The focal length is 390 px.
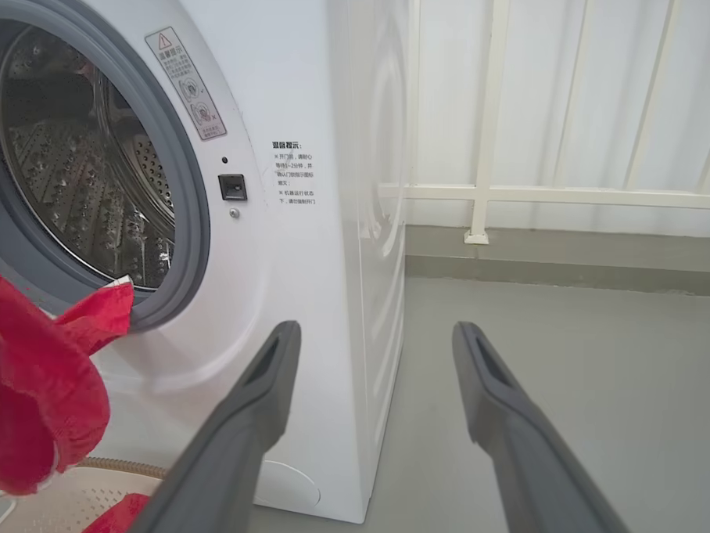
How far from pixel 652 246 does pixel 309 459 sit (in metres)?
1.196

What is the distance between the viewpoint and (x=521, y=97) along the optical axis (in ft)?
3.664

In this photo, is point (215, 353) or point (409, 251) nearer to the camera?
point (215, 353)

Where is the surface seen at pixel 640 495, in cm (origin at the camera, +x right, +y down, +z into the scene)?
(41.9, 33.5, 51.5)

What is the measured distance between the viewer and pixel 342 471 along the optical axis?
43.9 centimetres

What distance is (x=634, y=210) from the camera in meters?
1.198

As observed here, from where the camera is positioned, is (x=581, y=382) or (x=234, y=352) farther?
(x=581, y=382)

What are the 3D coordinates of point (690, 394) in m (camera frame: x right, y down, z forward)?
(0.639, 0.241, 0.685)

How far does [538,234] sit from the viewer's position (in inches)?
49.14

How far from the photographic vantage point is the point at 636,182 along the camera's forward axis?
1099 millimetres

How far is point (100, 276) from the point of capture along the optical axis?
1.710 ft

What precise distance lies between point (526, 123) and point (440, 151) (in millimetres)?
253

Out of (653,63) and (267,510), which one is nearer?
(267,510)

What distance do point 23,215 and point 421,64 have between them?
1.002 metres

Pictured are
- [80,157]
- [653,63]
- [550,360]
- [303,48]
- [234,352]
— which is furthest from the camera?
[653,63]

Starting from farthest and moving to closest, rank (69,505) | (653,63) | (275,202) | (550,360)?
1. (653,63)
2. (550,360)
3. (69,505)
4. (275,202)

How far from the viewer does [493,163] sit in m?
1.198

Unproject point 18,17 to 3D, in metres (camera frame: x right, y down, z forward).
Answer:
(-0.266, -0.197, 0.312)

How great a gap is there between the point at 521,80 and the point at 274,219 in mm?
1059

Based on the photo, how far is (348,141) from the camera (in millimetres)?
304

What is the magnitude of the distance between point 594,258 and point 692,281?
9.68 inches

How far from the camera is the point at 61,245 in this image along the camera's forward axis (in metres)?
0.522

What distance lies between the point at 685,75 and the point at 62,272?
1428 millimetres
